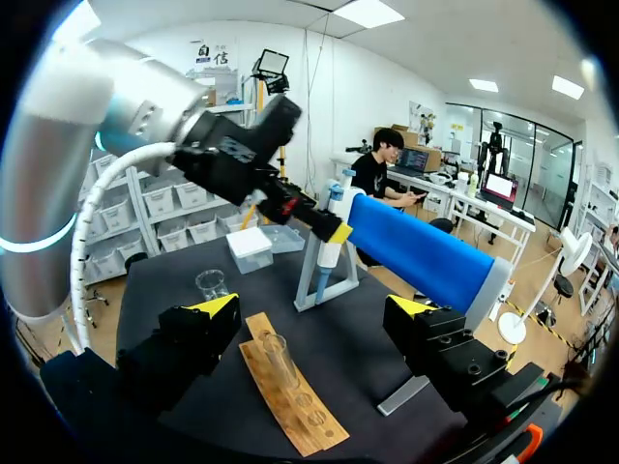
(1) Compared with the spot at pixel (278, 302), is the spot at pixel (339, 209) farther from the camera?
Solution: nope
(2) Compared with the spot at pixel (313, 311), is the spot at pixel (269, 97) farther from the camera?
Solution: yep
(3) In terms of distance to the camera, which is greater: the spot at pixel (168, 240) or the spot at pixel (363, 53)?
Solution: the spot at pixel (363, 53)
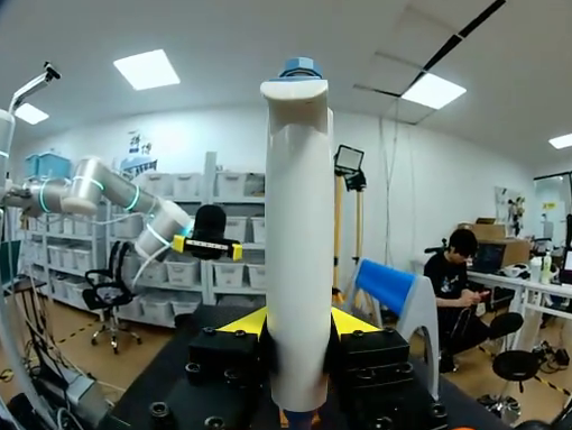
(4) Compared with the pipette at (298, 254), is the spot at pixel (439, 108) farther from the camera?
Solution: yep
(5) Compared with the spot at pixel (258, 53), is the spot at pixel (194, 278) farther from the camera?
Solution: yep
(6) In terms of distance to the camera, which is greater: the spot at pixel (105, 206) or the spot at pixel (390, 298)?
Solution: the spot at pixel (105, 206)
